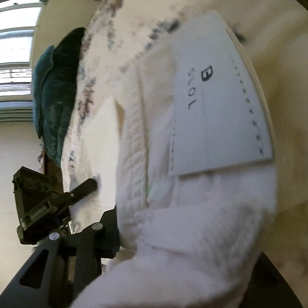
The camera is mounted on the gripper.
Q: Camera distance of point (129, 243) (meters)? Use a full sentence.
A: Point (129, 243) has a depth from the camera of 0.073 m.
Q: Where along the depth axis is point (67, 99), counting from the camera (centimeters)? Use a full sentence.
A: Measured from the camera, point (67, 99) is 69.9 cm away.
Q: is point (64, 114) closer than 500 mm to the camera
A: No
